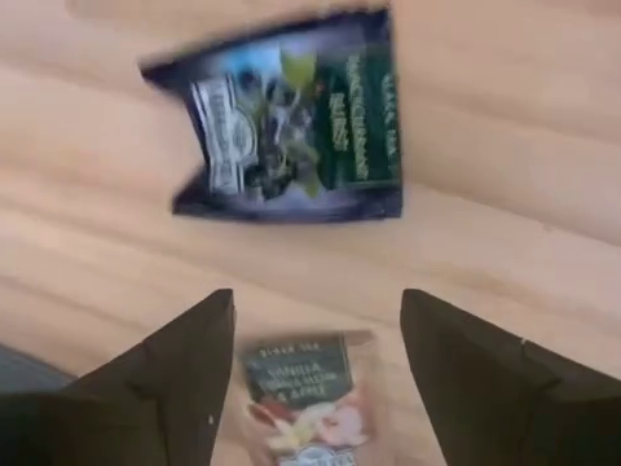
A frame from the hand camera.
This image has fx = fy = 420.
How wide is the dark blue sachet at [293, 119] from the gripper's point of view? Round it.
approximately 0.06 m
